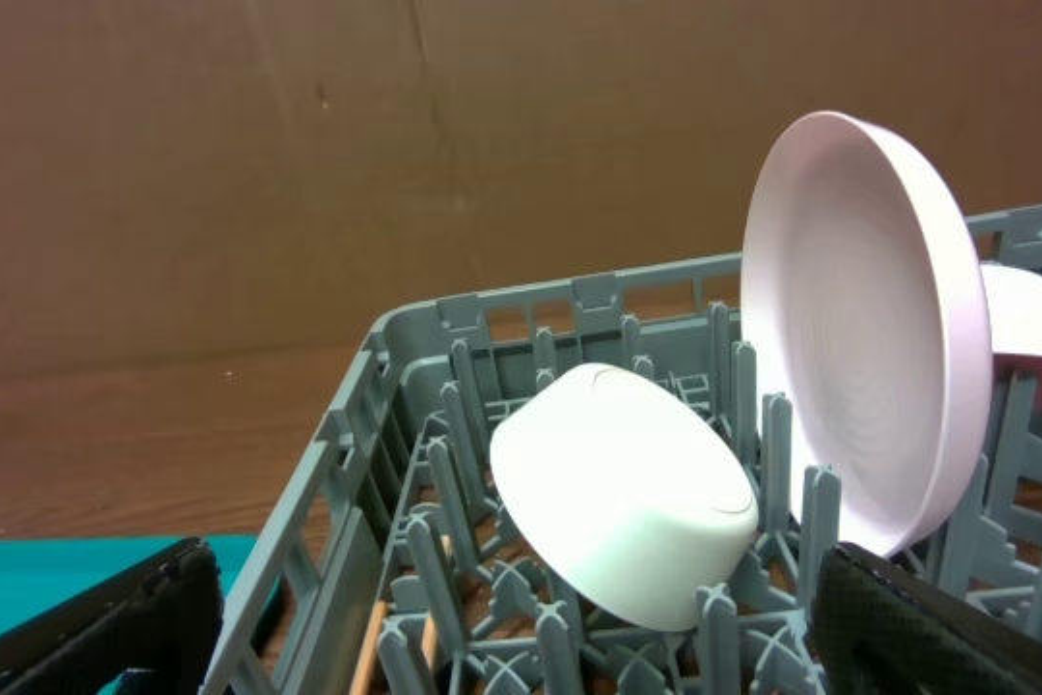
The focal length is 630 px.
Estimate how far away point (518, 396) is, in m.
0.462
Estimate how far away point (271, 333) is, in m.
0.679
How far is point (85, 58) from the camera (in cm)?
57.2
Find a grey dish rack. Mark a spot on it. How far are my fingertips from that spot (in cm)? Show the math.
Where the fingertips would meet: at (514, 575), depth: about 9.5 cm
Grey dish rack: at (398, 396), depth: about 42.2 cm
Forward = object depth - fingertip depth = 42.2 - 9.5 = 32.7 cm
Right of the fingertips: about -7.9 cm
Down from the fingertips: about 0.0 cm
Distance = sqrt(forward^2 + right^2 + down^2) = sqrt(32.7^2 + (-7.9)^2 + 0.0^2) = 33.6 cm
